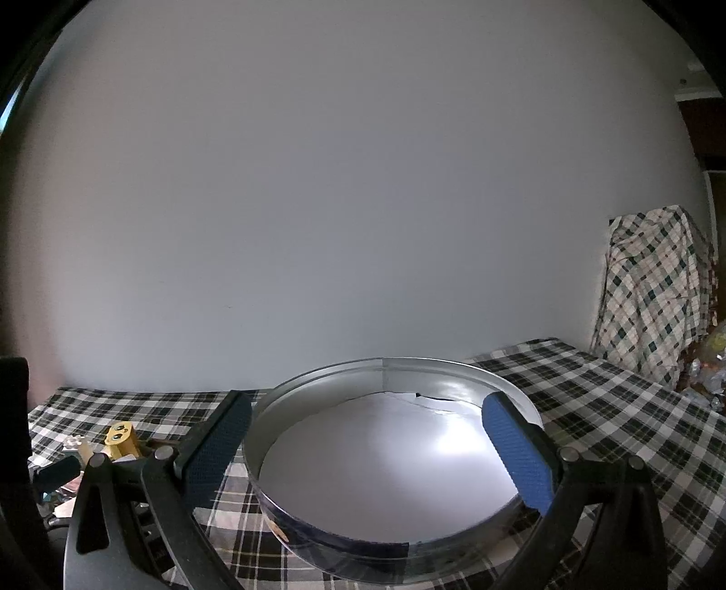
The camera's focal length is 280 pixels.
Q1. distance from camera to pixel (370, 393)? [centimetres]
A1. Somewhere near 36.5 cm.

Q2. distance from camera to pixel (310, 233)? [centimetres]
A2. Somewhere near 39.0 cm.

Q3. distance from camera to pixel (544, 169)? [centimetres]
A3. Somewhere near 43.4 cm.

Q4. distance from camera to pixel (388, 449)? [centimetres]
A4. Somewhere near 26.3 cm.

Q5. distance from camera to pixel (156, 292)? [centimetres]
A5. Somewhere near 36.1 cm.

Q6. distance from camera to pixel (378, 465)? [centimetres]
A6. Somewhere near 23.9 cm.

